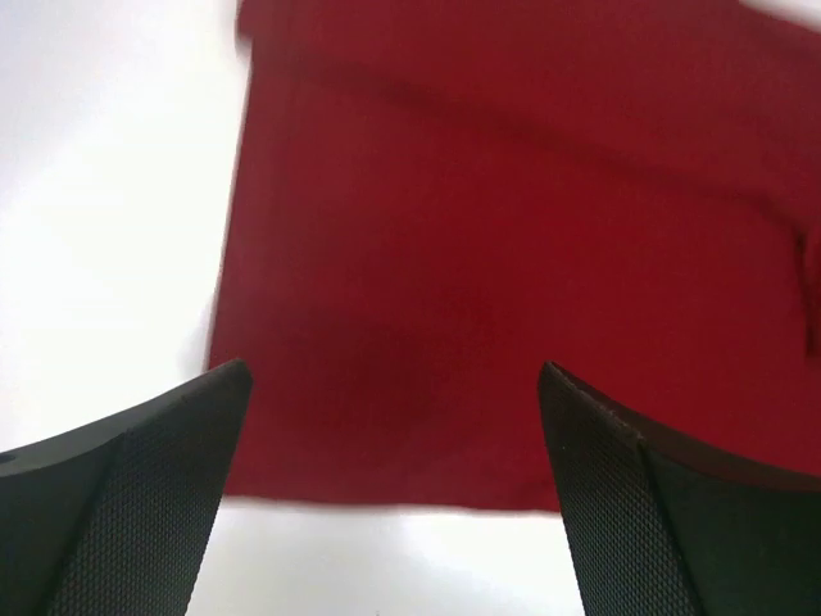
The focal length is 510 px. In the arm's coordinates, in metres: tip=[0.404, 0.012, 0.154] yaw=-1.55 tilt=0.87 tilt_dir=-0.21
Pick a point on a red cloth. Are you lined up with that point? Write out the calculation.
Red cloth: at (489, 189)
Going straight down, the gripper lands at: (336, 330)
Offset right in the image ≈ 0.089 m
Offset up in the image ≈ 0.082 m
Image right, in the arm's axes = (cos(yaw), sin(yaw)) = (cos(-1.55), sin(-1.55)) = (0.021, -1.000)
Image up, in the arm's axes = (-sin(yaw), cos(yaw)) = (1.000, 0.021)
Move = offset right × image right + offset up × image up = 0.089 × (0.021, -1.000) + 0.082 × (1.000, 0.021) = (0.084, -0.087) m
Goal = tip + move = (0.404, 0.012) + (0.084, -0.087) = (0.488, -0.075) m
Length of the move = √(0.084² + (-0.087)²) = 0.121 m
Lined up (within 0.02 m)? 0.121 ≥ 0.02, so no
